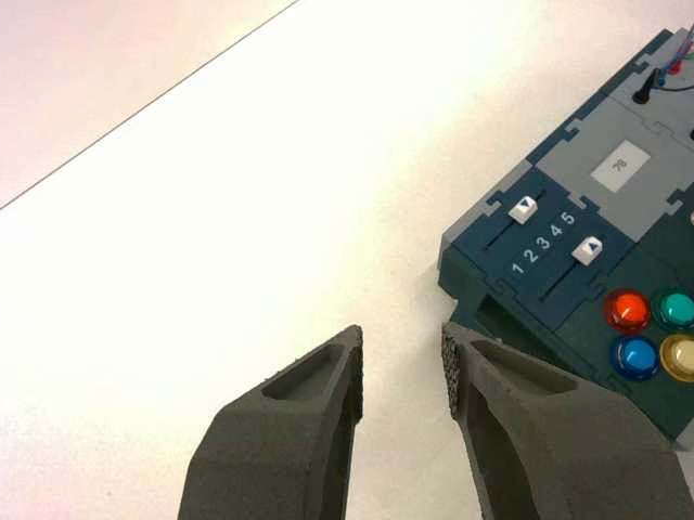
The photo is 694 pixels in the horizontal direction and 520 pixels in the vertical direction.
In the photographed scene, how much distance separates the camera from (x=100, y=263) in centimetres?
49.6

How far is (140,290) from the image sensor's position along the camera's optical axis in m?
0.478

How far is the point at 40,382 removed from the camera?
0.456 m

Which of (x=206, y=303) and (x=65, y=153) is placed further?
(x=65, y=153)

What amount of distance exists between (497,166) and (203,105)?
342 mm

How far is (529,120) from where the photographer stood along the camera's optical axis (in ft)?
1.615

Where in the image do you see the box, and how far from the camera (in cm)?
(663, 217), 34.6 cm

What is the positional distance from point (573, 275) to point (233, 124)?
0.394 m

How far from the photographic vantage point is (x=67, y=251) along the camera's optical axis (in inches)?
19.91

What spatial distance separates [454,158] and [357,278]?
0.165 meters

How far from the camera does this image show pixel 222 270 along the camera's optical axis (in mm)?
475

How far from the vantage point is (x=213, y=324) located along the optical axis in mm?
455

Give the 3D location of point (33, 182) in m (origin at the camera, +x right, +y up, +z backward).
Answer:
(-0.352, 0.087, -0.542)

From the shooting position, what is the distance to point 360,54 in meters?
0.554

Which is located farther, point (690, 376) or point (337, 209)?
point (337, 209)

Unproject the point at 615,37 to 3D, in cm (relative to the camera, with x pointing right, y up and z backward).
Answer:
(30.8, 25.6, -51.8)

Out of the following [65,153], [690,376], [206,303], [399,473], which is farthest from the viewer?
[65,153]

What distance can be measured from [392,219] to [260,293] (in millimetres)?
148
